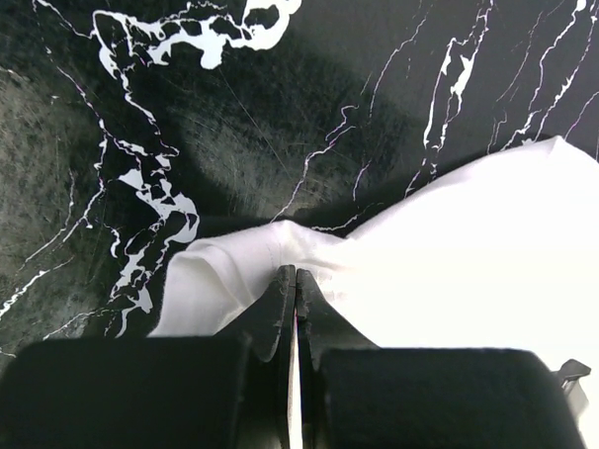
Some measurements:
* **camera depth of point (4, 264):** 109 millimeters
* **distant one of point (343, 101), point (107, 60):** point (343, 101)
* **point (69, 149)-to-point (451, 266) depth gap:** 86 millimeters
